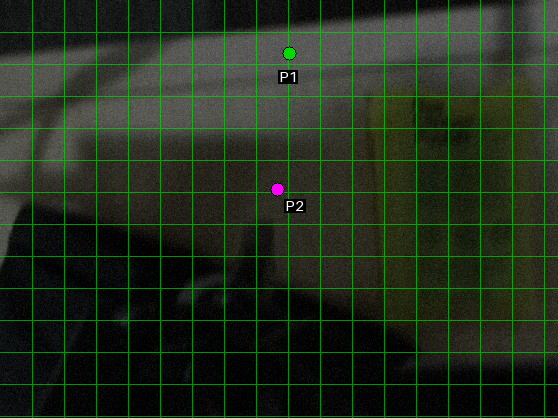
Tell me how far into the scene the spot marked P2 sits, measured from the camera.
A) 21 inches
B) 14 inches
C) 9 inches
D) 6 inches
C
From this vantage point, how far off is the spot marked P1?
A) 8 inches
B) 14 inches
A
